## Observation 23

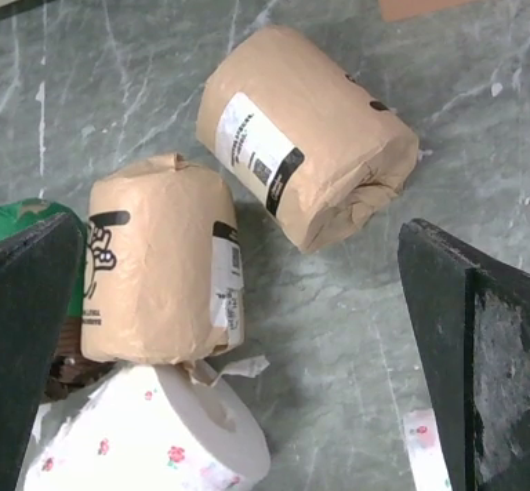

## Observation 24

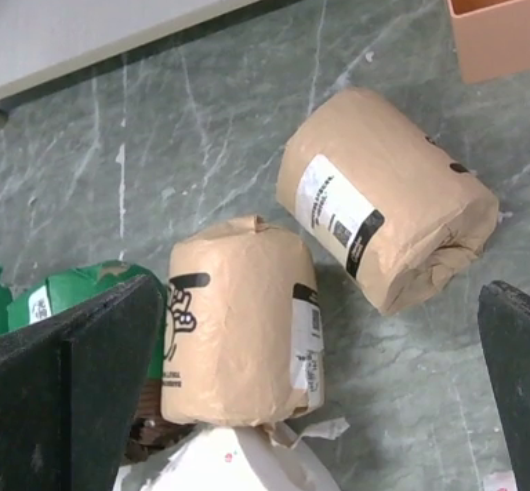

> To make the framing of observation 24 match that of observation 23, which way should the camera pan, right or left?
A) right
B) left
A
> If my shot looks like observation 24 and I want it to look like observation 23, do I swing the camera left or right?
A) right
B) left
A
